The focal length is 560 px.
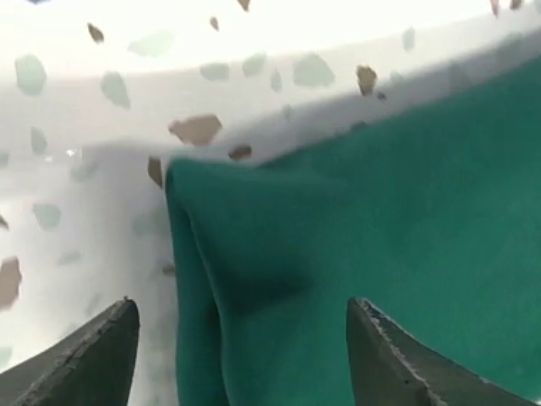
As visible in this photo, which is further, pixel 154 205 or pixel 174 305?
pixel 174 305

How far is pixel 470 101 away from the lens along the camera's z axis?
0.23 m

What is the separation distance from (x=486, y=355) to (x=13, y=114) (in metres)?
0.22

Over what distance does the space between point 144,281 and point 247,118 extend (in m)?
0.08

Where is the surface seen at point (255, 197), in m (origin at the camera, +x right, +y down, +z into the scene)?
(-0.005, -0.002, 0.178)

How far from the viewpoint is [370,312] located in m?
0.13

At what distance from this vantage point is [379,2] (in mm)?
233

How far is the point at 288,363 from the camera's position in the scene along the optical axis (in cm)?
19.0

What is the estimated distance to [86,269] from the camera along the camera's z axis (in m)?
0.21

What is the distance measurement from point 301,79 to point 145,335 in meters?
0.12

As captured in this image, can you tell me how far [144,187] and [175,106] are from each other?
0.03 metres

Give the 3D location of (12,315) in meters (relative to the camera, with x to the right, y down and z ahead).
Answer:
(-0.092, 0.040, 0.197)

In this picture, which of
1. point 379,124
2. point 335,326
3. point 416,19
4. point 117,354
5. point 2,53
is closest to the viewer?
point 117,354

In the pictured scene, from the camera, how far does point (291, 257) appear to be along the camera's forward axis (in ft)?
0.60

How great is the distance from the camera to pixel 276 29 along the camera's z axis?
0.692 ft

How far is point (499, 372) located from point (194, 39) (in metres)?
0.21

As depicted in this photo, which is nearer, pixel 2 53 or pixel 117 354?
pixel 117 354

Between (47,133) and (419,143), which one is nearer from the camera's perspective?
(47,133)

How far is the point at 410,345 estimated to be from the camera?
107 millimetres

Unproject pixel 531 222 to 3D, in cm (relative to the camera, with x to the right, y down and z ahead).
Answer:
(11.7, 0.9, 24.6)

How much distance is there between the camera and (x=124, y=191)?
20.3 cm

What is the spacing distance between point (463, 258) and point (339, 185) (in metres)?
0.07

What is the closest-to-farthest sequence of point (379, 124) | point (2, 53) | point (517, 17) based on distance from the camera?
point (2, 53) → point (379, 124) → point (517, 17)
